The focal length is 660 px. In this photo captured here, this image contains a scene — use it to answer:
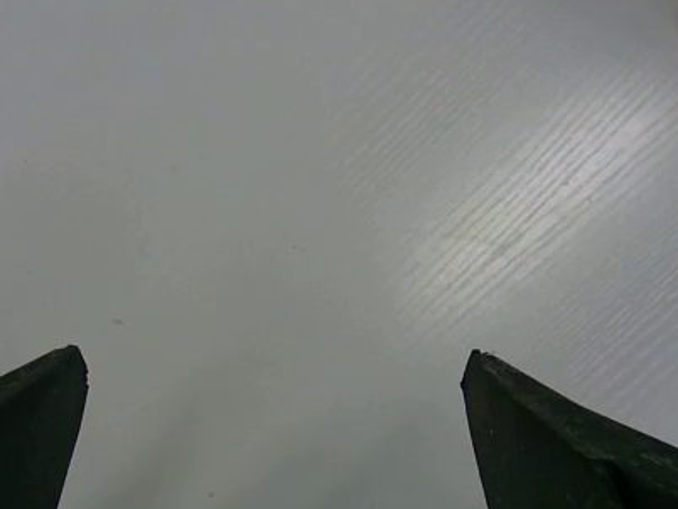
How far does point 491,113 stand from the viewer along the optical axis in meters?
0.280

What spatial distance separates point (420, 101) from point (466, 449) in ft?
0.471

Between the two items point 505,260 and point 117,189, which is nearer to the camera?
point 505,260

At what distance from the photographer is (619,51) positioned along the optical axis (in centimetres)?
27.9

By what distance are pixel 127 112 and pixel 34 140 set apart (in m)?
0.046

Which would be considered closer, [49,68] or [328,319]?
[328,319]

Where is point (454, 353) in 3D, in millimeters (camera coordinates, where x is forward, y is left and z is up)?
(265, -46, -39)

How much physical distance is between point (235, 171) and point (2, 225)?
111 mm

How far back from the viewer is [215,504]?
0.264m

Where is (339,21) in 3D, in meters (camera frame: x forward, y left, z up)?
(0.294, 0.000, 0.102)

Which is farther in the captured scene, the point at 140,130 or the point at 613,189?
the point at 140,130

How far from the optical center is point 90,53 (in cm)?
30.4

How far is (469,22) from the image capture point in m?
0.287

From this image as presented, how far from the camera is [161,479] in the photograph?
0.268m

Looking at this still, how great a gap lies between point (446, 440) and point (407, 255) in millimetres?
75

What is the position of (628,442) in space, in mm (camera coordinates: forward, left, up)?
(93, -41, -26)

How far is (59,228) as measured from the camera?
11.44 inches

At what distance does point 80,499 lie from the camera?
26.9 centimetres

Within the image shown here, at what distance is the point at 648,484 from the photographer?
0.076 meters

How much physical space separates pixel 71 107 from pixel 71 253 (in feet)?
0.226

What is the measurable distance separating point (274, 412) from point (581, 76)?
187 mm
